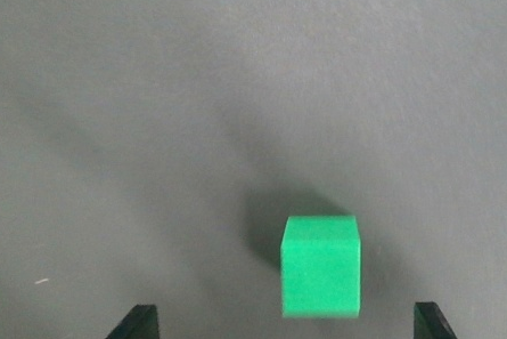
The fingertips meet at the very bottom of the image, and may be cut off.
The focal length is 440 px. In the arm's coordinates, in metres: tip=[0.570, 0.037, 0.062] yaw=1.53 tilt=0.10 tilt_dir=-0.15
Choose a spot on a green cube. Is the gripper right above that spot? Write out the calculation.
Green cube: at (320, 245)
Where the gripper would land: (292, 299)
Gap right in the image ≈ 0.013 m
Gap up in the image ≈ 0.025 m
Image right, in the arm's axes = (cos(yaw), sin(yaw)) = (cos(1.53), sin(1.53)) = (0.041, 0.999)
Image up, in the arm's axes = (-sin(yaw), cos(yaw)) = (-0.999, 0.041)
Move = gap right × image right + gap up × image up = 0.013 × (0.041, 0.999) + 0.025 × (-0.999, 0.041) = (-0.024, 0.014) m
Target = tip + move = (0.570, 0.037) + (-0.024, 0.014) = (0.546, 0.051) m
Length of the move = √((-0.024)² + 0.014²) = 0.028 m
Lined up (within 0.02 m)? 0.028 ≥ 0.02, so no
